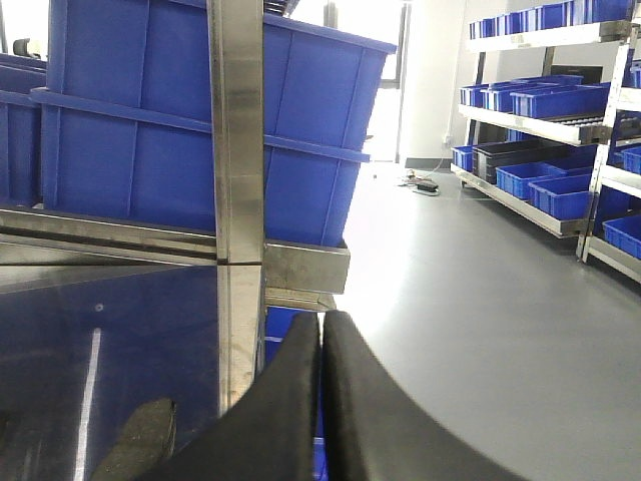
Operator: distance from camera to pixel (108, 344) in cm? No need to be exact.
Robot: 45cm
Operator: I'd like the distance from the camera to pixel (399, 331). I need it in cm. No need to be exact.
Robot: 237cm
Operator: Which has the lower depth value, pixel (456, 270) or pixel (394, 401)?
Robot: pixel (394, 401)
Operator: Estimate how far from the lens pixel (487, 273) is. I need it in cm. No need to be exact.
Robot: 327cm
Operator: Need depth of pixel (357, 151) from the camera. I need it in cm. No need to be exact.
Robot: 75cm
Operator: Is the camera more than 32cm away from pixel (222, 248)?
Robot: yes
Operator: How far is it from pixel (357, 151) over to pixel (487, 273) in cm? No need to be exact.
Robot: 277cm
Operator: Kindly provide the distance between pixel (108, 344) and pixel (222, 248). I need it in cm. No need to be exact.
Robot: 22cm
